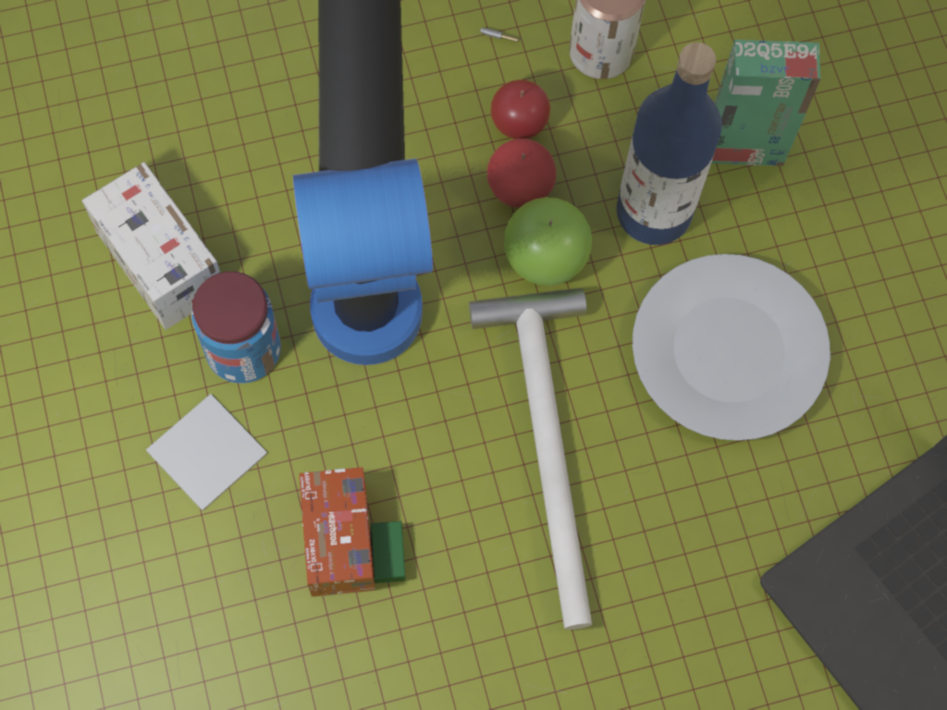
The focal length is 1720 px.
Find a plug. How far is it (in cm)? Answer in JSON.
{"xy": [498, 34], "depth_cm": 175.8}
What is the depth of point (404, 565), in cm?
156.4
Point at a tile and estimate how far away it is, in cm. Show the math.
Pixel: (206, 452)
Endpoints: (174, 480), (238, 423)
Size in pixels = √((238 - 174)² + (480 - 423)²) = 86 px
Physical size ≈ 8.0 cm
Depth = focal length · physical size / size in pixels = 1720 · 8.0 / 86 = 160.0 cm
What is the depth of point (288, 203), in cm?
169.7
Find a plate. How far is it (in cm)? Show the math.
Pixel: (731, 347)
Endpoints: (633, 347), (829, 347)
Size in pixels = 829 - 633 = 196 px
Physical size ≈ 18.8 cm
Depth = focal length · physical size / size in pixels = 1720 · 18.8 / 196 = 165.0 cm
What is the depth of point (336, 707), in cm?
153.2
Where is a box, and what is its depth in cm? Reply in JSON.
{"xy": [765, 100], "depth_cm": 159.2}
